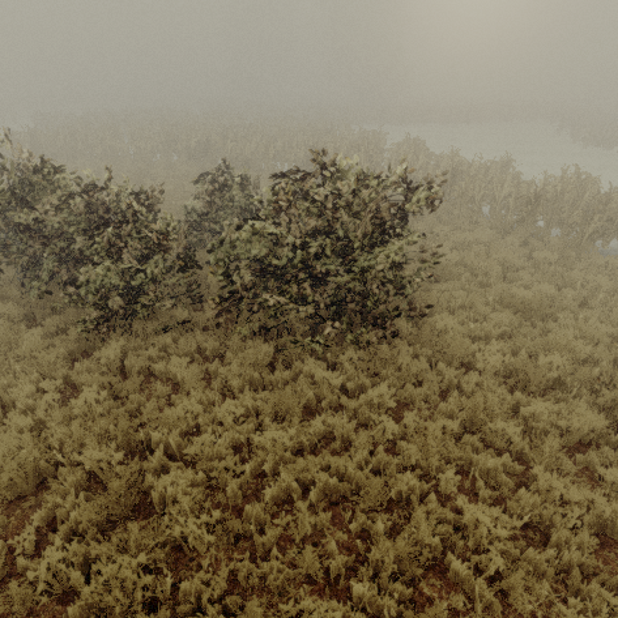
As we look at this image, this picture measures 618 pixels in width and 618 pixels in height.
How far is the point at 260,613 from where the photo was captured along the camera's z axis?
3875 mm

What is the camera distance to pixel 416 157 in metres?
19.5

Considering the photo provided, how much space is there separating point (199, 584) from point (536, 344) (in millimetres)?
6923

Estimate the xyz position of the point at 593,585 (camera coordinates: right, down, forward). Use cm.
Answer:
(291, 284, 425)

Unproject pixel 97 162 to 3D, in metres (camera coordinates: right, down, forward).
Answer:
(-11.53, -7.91, 22.71)

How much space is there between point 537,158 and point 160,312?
30045mm

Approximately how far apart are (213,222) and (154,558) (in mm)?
8692

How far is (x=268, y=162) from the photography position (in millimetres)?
21781

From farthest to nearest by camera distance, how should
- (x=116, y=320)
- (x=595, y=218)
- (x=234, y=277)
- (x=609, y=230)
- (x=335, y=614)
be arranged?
(x=609, y=230)
(x=595, y=218)
(x=116, y=320)
(x=234, y=277)
(x=335, y=614)

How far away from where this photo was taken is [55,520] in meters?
5.12

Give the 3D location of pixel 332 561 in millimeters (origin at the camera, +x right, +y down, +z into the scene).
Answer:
(250, 2754, 4482)

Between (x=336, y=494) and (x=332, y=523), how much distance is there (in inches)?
16.6

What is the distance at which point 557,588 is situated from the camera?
4530 millimetres

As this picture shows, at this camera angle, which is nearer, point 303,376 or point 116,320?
point 303,376

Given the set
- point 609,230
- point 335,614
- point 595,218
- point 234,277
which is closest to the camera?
point 335,614

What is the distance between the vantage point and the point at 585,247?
12451 millimetres

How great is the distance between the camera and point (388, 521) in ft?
16.4

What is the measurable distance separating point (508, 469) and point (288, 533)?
3226 mm

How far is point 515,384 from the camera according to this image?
7284 mm

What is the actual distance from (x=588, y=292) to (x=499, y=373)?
447 cm

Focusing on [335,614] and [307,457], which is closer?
[335,614]

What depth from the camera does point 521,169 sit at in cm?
2627

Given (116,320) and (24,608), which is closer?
(24,608)
